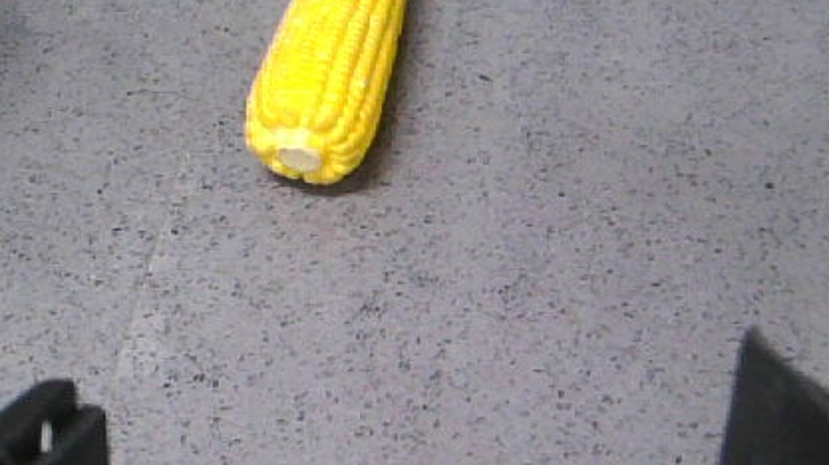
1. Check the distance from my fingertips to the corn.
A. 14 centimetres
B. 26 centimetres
B
